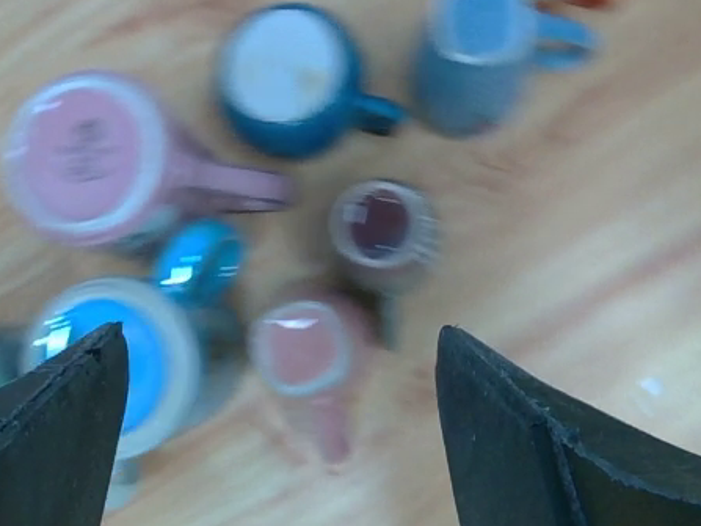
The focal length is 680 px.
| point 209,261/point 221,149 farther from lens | Point 221,149. |
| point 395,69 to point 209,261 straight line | 0.18 metres. |
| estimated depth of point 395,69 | 0.42 metres. |
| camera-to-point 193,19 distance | 0.43 metres. |
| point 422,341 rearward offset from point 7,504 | 0.32 metres. |
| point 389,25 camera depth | 0.42 metres. |
